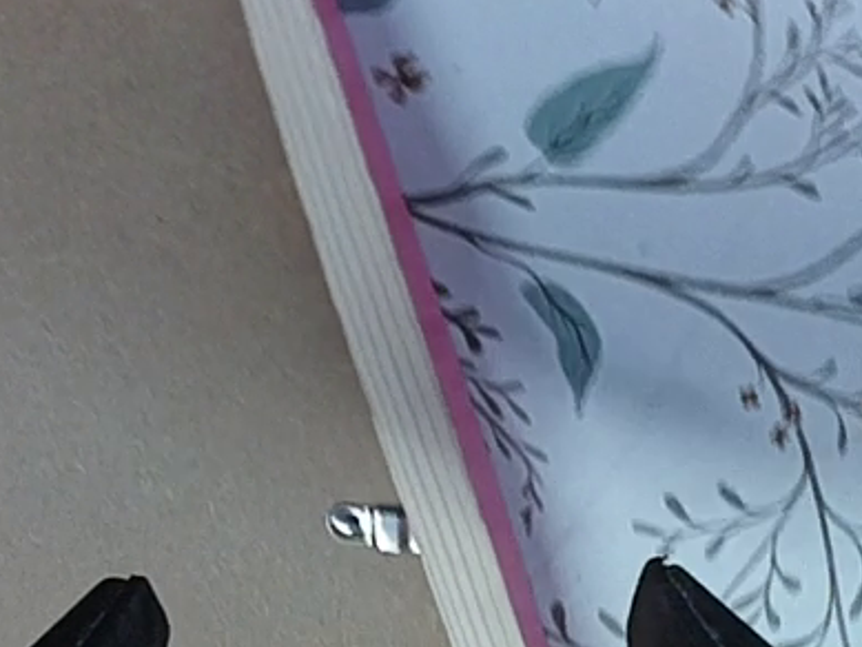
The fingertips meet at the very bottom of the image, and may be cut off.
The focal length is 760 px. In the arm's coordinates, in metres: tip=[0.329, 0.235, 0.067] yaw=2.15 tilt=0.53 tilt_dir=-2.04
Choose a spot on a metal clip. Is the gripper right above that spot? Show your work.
Metal clip: at (380, 528)
Spot straight below the gripper: (459, 502)
Gap right in the image ≈ -0.017 m
Gap up in the image ≈ -0.008 m
Image right, in the arm's axes = (cos(yaw), sin(yaw)) = (cos(2.15), sin(2.15)) = (-0.547, 0.837)
Image up, in the arm's axes = (-sin(yaw), cos(yaw)) = (-0.837, -0.547)
Move = gap right × image right + gap up × image up = -0.017 × (-0.547, 0.837) + (-0.008) × (-0.837, -0.547) = (0.016, -0.010) m
Target = tip + move = (0.329, 0.235) + (0.016, -0.010) = (0.345, 0.225) m
Distance to move = √(0.016² + (-0.010)²) = 0.019 m
Lined up (within 0.02 m)? 0.019 < 0.02, so yes
